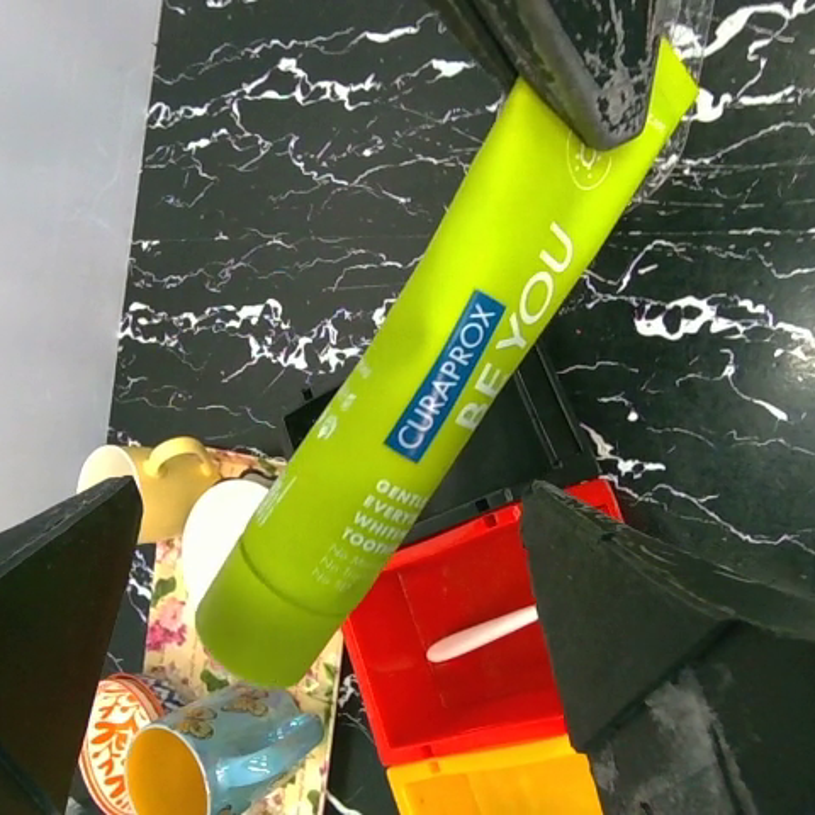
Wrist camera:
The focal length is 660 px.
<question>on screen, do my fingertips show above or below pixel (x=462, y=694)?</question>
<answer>The fingertips appear above pixel (x=462, y=694) in the image.</answer>
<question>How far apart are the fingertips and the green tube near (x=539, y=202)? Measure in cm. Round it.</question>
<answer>About 8 centimetres straight-line.</answer>
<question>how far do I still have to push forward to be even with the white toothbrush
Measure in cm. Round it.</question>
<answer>Around 9 centimetres forward.</answer>
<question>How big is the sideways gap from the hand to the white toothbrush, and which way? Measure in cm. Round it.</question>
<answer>I'd say 10 centimetres right.</answer>
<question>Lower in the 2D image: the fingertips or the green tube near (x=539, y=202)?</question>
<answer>In the 2D image, the fingertips appear lower than the green tube near (x=539, y=202).</answer>
